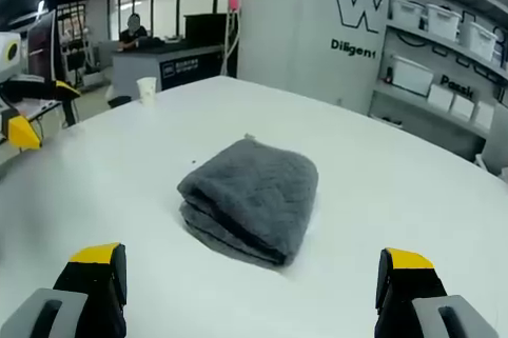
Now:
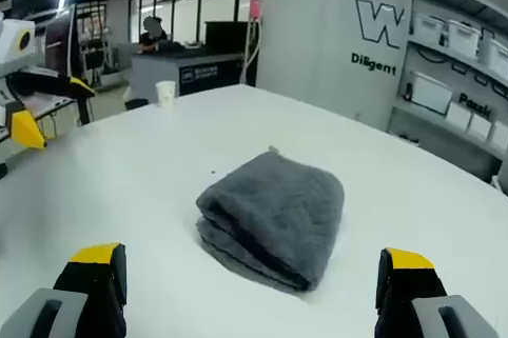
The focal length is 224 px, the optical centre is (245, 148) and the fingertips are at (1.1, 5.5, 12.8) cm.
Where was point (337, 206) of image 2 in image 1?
[311, 186]
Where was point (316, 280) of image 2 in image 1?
[292, 254]
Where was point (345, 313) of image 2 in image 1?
[323, 286]
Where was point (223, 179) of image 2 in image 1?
[202, 166]
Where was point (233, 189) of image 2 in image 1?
[212, 175]
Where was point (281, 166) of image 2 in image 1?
[256, 152]
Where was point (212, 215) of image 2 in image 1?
[193, 199]
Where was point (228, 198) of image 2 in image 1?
[206, 183]
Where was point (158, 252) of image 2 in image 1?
[146, 239]
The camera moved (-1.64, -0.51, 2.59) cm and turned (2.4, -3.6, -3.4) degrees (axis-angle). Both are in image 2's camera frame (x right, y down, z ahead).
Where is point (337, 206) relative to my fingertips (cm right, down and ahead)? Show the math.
Match in image 1: (311, 186)
Lens distortion: too large to triangulate
Estimated depth ~ 29.6 cm
Right of the camera ~ 13.4 cm
Down from the camera ~ 8.4 cm
From the fingertips = (right, down, depth) - fingertips = (13.4, 8.4, 29.6) - (1.1, 5.5, 12.8) = (12.3, 2.9, 16.8) cm
Between the fingers? no
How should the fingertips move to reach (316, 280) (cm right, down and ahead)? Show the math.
Match in image 1: (292, 254)
Lens distortion: too large to triangulate
Estimated depth ~ 21.6 cm
Right of the camera ~ 8.3 cm
Down from the camera ~ 15.3 cm
From the fingertips = (right, down, depth) - fingertips = (8.3, 15.3, 21.6) - (1.1, 5.5, 12.8) = (7.2, 9.8, 8.8) cm
Between the fingers? no
